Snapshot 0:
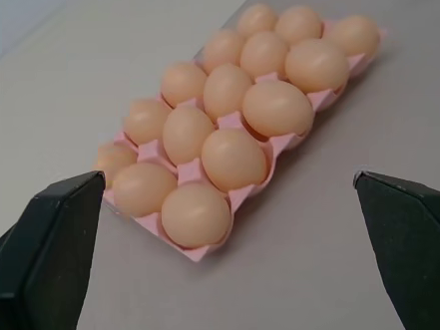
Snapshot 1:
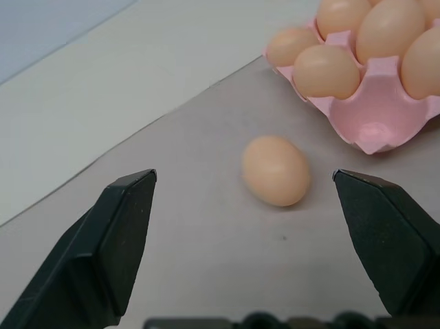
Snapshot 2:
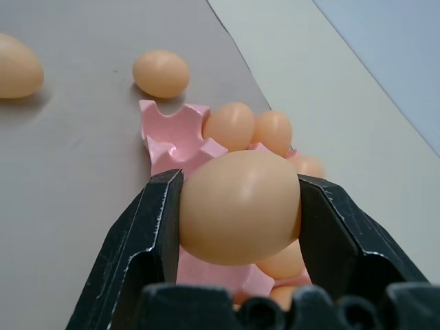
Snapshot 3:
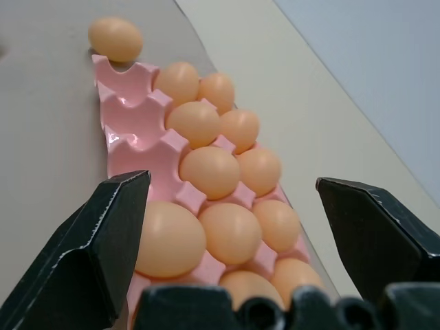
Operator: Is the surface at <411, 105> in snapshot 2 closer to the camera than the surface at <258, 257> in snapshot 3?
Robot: No
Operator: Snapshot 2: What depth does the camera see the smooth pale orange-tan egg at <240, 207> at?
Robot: 8 cm
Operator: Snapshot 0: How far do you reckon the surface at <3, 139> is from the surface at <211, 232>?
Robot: 32 cm
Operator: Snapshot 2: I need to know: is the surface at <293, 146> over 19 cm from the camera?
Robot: Yes
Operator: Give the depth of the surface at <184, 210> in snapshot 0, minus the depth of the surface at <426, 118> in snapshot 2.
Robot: -26 cm
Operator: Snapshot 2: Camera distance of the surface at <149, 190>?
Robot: 8 cm
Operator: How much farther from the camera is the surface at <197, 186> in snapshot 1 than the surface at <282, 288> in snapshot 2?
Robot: 5 cm
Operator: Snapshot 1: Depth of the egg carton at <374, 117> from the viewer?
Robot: 17 cm
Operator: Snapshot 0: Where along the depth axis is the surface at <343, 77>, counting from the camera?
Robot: 27 cm
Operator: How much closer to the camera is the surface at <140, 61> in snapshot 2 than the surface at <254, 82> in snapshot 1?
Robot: 3 cm
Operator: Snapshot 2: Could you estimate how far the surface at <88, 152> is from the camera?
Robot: 19 cm
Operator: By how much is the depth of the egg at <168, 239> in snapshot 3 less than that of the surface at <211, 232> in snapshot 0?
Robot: 9 cm
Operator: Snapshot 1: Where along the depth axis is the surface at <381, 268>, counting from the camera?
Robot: 8 cm
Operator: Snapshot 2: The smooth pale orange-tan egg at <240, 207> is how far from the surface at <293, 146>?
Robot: 24 cm
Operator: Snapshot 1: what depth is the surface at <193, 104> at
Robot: 27 cm
